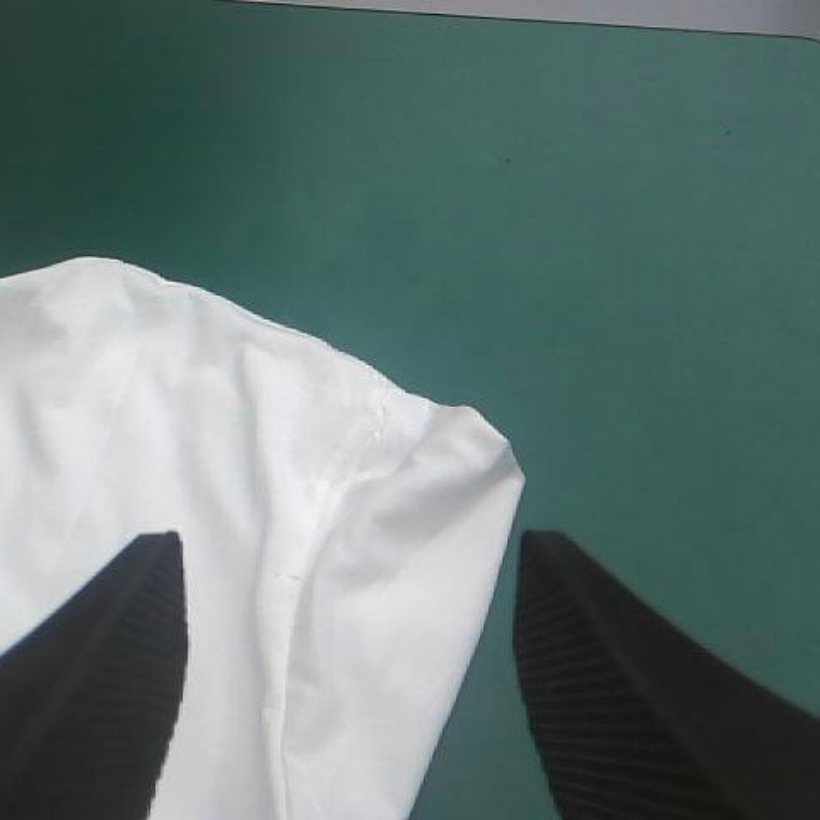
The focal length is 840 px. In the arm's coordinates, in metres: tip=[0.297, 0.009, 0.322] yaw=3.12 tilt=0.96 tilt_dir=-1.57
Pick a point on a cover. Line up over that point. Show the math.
Cover: at (183, 462)
Going straight down, the gripper lands at: (345, 807)
Error right in the image ≈ -0.078 m
Error up in the image ≈ 0.146 m
Image right, in the arm's axes = (cos(yaw), sin(yaw)) = (cos(3.12), sin(3.12)) = (-1.000, 0.022)
Image up, in the arm's axes = (-sin(yaw), cos(yaw)) = (-0.022, -1.000)
Move = error right × image right + error up × image up = -0.078 × (-1.000, 0.022) + 0.146 × (-0.022, -1.000) = (0.075, -0.148) m
New position = tip + move = (0.297, 0.009) + (0.075, -0.148) = (0.372, -0.139) m
Distance to move = √(0.075² + (-0.148)²) = 0.166 m
Lined up before moving (within 0.02 m)? 0.166 ≥ 0.02, so no
